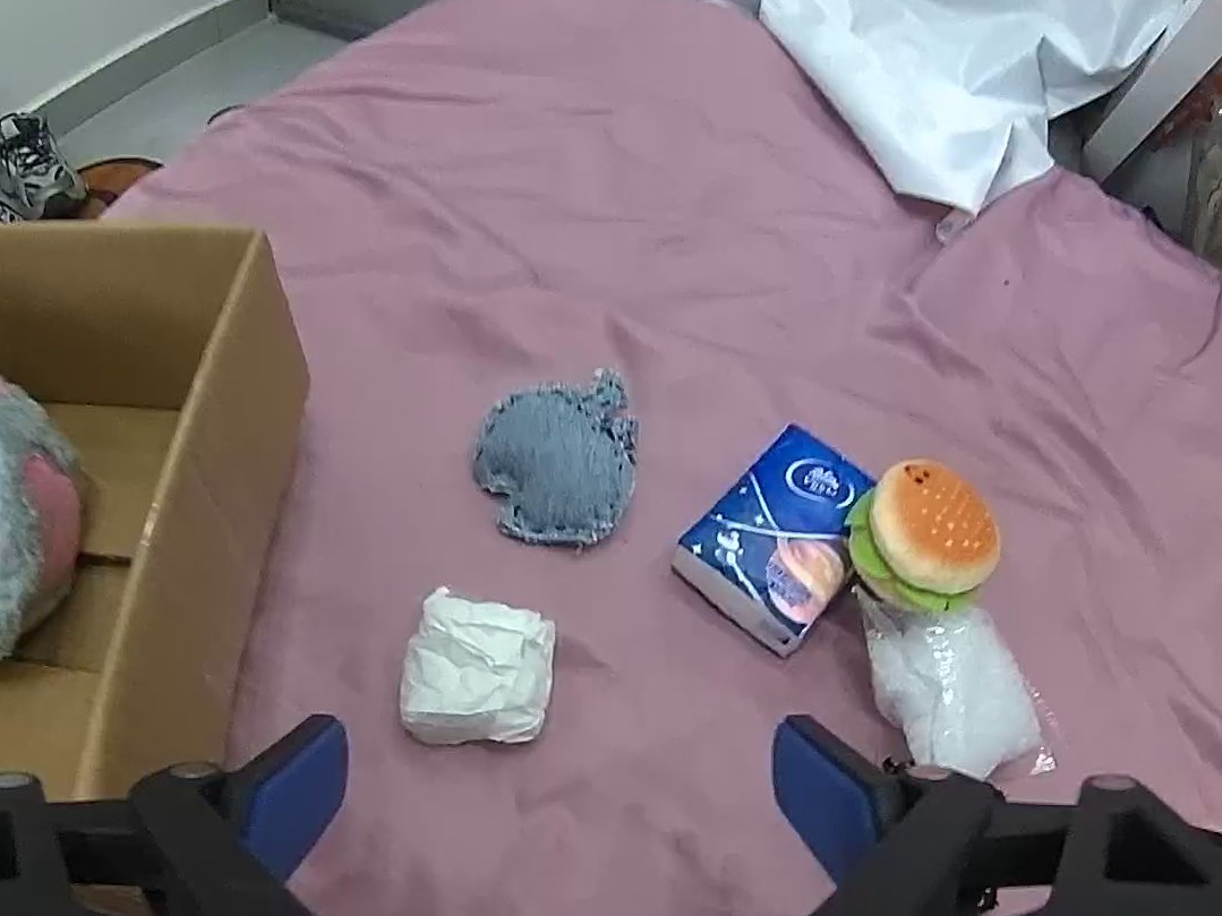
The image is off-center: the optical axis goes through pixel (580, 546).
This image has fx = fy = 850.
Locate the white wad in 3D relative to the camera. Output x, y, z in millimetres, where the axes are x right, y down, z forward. -26, 42, 243
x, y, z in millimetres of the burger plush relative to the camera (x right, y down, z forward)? 115, 2, 251
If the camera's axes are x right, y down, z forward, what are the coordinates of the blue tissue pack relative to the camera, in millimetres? 70, 9, 276
